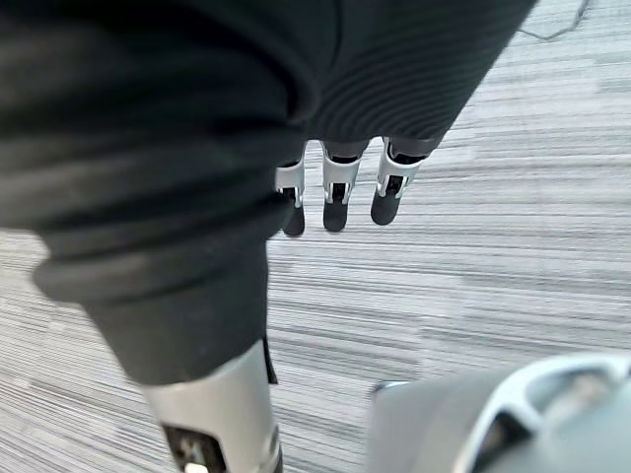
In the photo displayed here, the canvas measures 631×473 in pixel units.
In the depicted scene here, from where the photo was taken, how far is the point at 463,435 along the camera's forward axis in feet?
0.273

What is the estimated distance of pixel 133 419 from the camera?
0.601 m

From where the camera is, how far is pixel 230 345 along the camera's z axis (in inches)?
2.68

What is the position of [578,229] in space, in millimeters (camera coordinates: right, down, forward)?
(411, -28, 452)

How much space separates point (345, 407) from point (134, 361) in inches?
19.32

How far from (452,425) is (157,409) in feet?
0.261

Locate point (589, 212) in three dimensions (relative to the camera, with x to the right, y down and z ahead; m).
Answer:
(0.430, -0.054, 0.455)

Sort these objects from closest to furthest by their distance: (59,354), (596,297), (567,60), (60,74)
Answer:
(60,74)
(596,297)
(567,60)
(59,354)

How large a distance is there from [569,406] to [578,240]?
494 millimetres

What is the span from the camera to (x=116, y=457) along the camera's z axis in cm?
58.8

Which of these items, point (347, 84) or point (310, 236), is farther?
point (310, 236)

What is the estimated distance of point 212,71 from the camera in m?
0.045

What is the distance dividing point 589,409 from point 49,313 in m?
1.018

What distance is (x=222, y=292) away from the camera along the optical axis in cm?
6.3

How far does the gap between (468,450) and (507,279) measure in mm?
463

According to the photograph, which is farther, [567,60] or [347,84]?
[567,60]

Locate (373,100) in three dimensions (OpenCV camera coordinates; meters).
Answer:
(0.017, -0.038, 0.077)

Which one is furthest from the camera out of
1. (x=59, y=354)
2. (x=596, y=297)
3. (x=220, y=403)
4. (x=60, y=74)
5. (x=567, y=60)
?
(x=59, y=354)

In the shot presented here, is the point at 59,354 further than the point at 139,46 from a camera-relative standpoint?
Yes

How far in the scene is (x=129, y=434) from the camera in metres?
0.594

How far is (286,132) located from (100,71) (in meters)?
0.032

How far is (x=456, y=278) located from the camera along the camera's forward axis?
486 millimetres

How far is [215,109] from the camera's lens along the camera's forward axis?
0.157 ft
